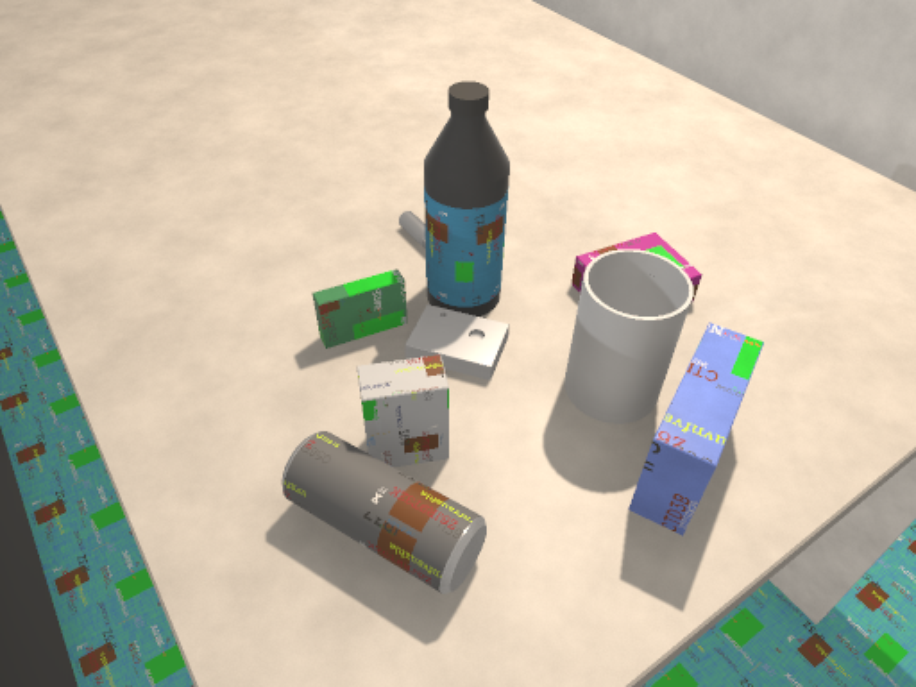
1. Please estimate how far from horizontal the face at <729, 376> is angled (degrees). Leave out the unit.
0
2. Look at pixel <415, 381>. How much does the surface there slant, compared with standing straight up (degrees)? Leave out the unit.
89
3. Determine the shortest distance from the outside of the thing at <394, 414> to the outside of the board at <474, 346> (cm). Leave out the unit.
5.8
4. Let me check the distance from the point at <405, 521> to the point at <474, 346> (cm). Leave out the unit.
19.3
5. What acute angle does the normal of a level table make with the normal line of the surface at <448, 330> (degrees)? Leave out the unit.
0
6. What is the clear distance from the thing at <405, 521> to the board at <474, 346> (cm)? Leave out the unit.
11.5
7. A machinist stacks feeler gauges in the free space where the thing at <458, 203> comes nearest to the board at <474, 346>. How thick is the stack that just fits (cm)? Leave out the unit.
0.7
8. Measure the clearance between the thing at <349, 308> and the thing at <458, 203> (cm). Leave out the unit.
2.9
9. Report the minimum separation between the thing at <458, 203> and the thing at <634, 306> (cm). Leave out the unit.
9.3
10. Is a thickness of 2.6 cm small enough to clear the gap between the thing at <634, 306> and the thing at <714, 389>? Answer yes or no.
no
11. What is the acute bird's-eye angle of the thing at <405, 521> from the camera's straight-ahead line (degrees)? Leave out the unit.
59
